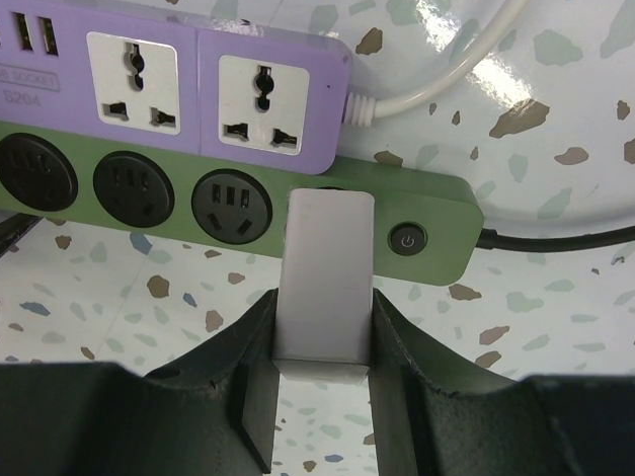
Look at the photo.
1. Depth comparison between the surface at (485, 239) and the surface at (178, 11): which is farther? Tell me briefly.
The surface at (485, 239) sits farther back.
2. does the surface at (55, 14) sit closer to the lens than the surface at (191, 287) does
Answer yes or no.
Yes.
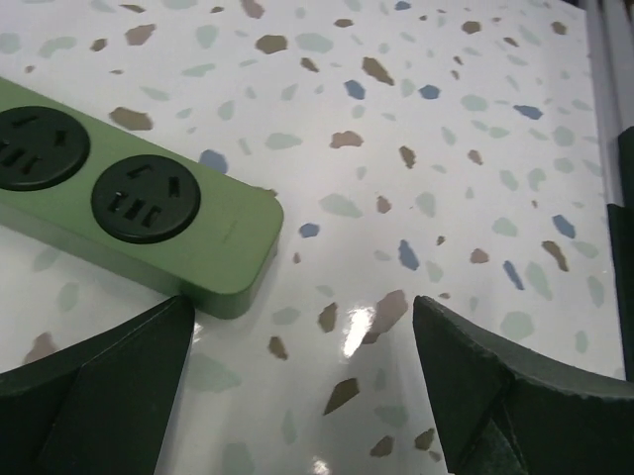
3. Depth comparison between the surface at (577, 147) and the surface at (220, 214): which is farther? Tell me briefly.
The surface at (577, 147) sits farther back.
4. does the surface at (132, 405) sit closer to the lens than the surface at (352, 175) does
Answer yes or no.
Yes.
